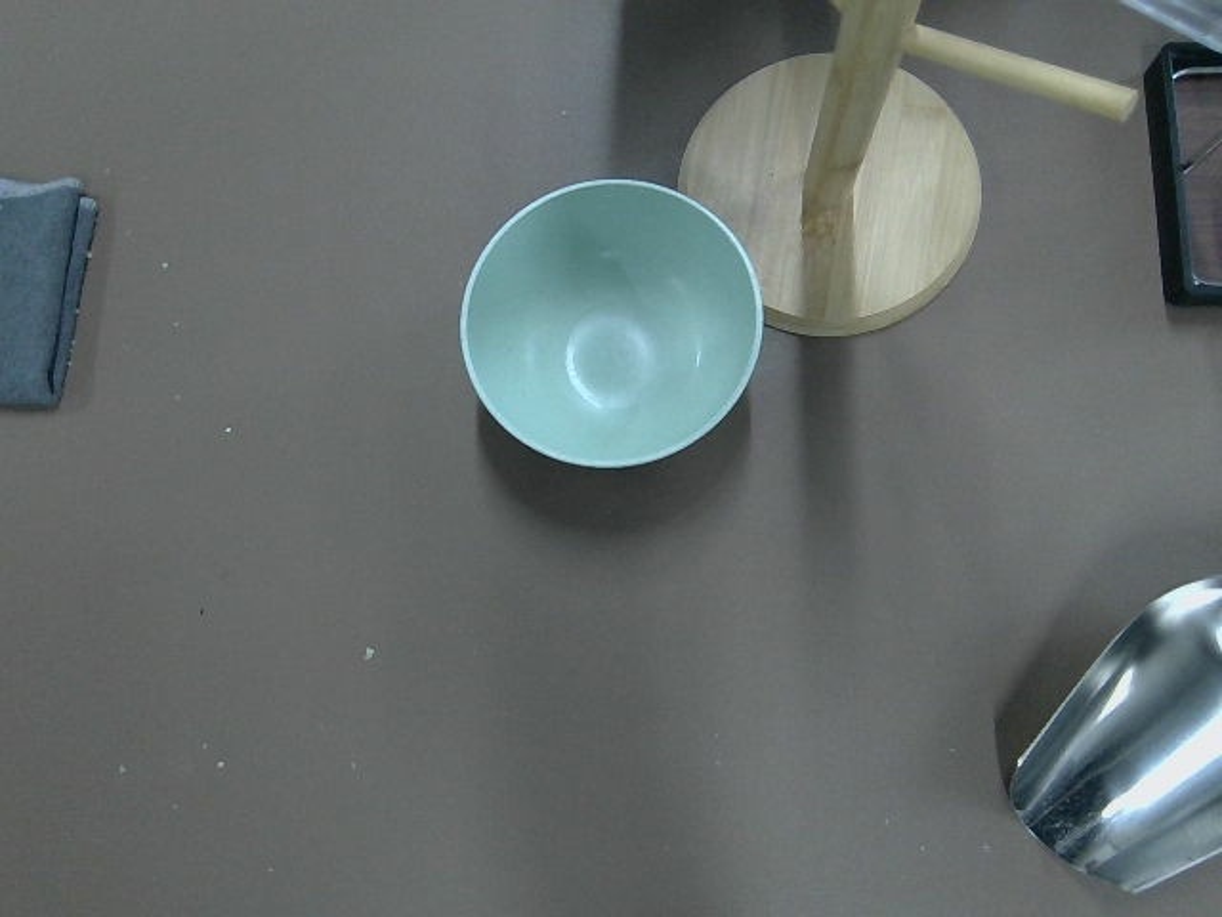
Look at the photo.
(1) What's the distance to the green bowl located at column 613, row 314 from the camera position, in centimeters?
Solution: The camera is 44.2 cm from the green bowl located at column 613, row 314.
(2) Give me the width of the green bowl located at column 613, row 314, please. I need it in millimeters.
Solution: Approximately 134 mm.
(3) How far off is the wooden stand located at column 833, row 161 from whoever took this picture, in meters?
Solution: It's about 0.397 m away.
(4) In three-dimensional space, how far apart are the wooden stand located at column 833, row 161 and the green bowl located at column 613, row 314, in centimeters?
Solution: They're about 12.5 cm apart.
